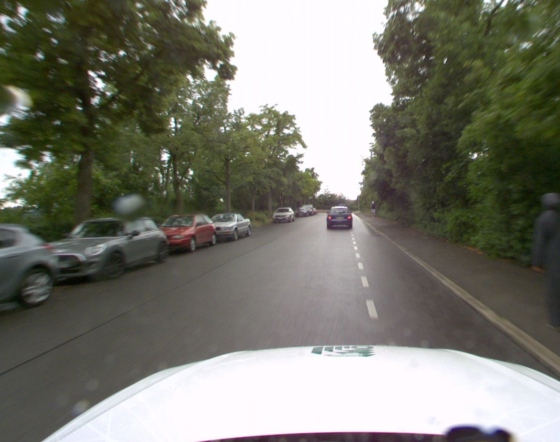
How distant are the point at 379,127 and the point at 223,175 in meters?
16.8

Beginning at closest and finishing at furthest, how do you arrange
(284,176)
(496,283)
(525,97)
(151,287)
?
(525,97), (496,283), (151,287), (284,176)

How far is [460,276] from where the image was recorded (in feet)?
23.2

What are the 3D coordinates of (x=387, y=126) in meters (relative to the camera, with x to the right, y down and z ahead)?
(4.91, -4.23, 16.34)

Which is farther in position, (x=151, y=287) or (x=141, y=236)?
(x=141, y=236)

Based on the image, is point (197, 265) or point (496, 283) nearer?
point (496, 283)

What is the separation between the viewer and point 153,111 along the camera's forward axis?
39.0 feet

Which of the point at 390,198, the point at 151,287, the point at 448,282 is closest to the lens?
the point at 448,282

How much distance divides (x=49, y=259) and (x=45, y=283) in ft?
1.32

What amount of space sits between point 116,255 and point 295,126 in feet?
108

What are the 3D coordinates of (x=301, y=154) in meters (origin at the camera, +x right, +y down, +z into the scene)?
(2.53, -6.93, 39.58)

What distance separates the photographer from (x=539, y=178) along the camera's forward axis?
671 centimetres

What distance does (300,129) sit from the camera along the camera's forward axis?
4443 centimetres

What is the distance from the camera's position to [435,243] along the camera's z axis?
12.7 m

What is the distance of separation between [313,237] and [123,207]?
462 inches

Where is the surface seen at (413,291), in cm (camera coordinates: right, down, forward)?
(244, 126, 660)

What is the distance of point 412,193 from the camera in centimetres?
1854

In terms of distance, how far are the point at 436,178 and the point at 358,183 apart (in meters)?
48.5

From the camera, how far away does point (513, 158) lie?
6.79 metres

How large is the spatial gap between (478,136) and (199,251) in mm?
10631

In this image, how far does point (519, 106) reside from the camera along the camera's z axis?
486 cm

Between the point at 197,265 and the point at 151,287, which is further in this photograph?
the point at 197,265

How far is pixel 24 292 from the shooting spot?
6888mm
